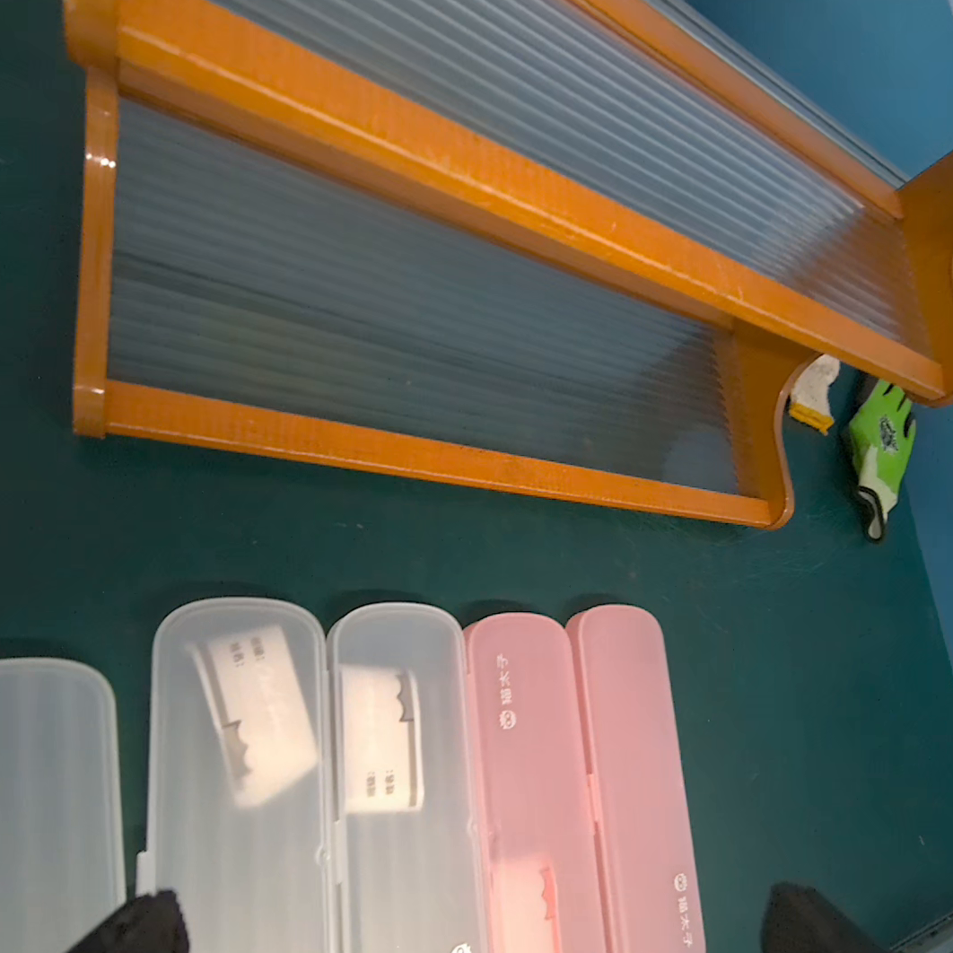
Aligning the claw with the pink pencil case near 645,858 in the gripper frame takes 9.9 cm right and 23.1 cm down.
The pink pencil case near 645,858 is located 30.8 cm from the end effector's fingertips.
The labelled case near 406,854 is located 21.0 cm from the end effector's fingertips.
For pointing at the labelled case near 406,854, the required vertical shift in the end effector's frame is down.
